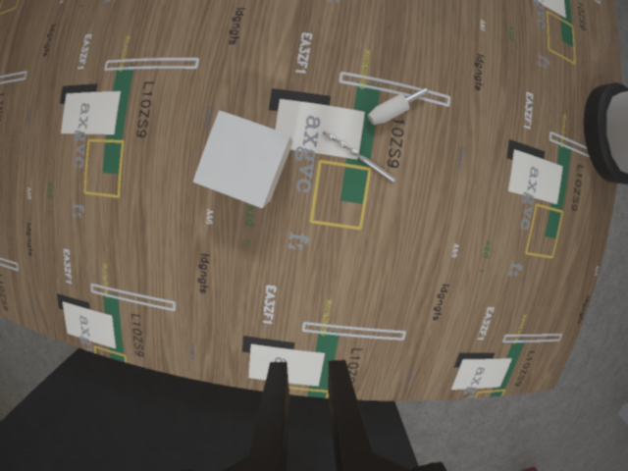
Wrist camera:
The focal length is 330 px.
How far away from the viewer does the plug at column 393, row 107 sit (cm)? The estimated depth of the plug at column 393, row 107 from the camera is 18.0 centimeters.
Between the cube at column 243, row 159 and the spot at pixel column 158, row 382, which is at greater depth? As for the cube at column 243, row 159 and the spot at pixel column 158, row 382, the farther away is the spot at pixel column 158, row 382.
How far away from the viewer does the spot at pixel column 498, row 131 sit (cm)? The camera sees the spot at pixel column 498, row 131 at a depth of 19.5 centimeters.
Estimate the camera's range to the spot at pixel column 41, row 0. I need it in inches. The distance from the camera to the spot at pixel column 41, row 0 is 6.2 inches.
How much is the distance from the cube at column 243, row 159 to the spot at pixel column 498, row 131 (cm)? Measured point to point, the cube at column 243, row 159 and the spot at pixel column 498, row 131 are 17.3 centimeters apart.
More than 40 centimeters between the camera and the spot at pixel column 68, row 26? No
